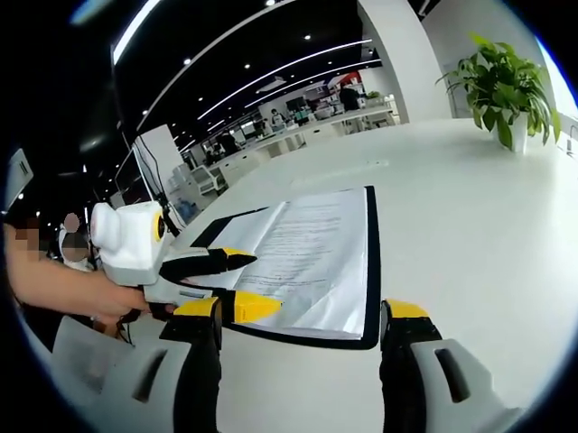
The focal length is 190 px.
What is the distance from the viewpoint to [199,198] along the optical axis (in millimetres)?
3349

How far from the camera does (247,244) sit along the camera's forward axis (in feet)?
1.164

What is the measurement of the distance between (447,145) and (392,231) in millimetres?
443

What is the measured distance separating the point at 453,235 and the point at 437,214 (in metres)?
0.054

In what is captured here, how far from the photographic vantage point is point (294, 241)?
302 mm

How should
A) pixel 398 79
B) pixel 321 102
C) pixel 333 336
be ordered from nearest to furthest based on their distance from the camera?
pixel 333 336 < pixel 398 79 < pixel 321 102

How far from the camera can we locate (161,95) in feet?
7.480

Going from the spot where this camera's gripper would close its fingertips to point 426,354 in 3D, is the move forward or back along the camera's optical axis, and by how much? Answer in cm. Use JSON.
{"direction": "back", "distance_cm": 6.0}

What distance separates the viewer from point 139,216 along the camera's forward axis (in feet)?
0.399

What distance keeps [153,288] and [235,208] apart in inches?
19.12

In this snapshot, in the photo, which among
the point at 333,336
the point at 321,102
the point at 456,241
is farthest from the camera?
the point at 321,102

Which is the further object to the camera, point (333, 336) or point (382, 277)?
point (382, 277)

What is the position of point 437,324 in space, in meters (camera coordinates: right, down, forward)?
(0.128, 0.095, 0.119)

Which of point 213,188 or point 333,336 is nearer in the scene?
point 333,336

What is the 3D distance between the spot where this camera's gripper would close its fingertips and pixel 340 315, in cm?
5.6

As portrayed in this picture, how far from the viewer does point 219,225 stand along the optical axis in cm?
53.4

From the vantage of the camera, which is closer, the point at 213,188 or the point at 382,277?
the point at 382,277

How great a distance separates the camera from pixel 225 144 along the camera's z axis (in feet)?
14.468

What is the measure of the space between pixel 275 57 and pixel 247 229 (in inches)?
195.71

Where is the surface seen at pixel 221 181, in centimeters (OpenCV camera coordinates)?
(-134.3, -69.6, 318.2)

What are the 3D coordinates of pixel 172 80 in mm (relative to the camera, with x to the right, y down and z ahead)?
(-2179, -2447, 2097)

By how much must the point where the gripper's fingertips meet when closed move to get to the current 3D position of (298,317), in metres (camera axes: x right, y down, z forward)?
(-0.002, 0.036, 0.048)

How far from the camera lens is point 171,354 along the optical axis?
64 mm

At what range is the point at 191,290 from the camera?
155 millimetres

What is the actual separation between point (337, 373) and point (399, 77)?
2889 millimetres

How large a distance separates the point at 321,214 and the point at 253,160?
247.9 centimetres

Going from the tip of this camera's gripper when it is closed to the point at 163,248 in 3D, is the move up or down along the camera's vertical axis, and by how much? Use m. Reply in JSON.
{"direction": "up", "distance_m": 0.032}
